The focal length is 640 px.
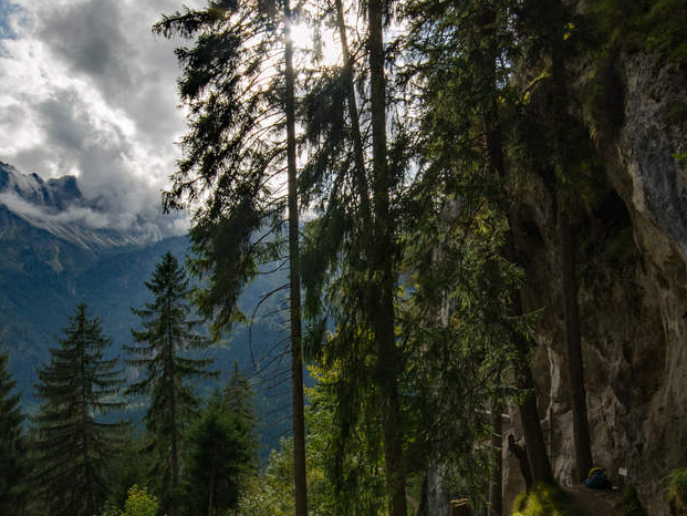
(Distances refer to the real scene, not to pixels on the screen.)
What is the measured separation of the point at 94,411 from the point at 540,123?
2963 cm

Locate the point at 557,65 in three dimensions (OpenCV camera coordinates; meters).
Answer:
(4.14, -3.65, 12.86)

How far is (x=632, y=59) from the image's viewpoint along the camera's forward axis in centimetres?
1091

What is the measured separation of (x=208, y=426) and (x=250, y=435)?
5874 millimetres

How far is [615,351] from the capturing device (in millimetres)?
14753

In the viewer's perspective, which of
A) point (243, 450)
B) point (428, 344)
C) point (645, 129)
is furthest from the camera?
point (243, 450)

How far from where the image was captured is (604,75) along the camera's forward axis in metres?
12.3

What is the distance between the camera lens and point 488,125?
13.9 m

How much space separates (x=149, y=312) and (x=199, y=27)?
20011 millimetres

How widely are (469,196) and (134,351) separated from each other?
29.4m

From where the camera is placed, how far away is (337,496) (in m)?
11.6

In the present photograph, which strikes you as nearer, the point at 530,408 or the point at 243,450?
the point at 530,408

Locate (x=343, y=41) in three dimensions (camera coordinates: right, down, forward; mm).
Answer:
(10, -4314, 13594)

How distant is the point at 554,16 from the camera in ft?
39.8

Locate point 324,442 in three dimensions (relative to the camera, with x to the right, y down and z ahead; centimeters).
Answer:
(-36, 362, 1225)

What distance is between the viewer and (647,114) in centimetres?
991

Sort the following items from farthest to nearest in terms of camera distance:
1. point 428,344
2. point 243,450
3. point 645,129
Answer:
point 243,450 > point 428,344 > point 645,129

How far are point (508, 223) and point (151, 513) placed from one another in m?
18.4

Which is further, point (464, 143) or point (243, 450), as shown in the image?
point (243, 450)

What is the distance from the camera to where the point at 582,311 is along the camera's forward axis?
623 inches

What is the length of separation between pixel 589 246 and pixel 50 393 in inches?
1156

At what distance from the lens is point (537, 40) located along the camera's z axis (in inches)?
488

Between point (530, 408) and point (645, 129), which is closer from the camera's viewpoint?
point (645, 129)
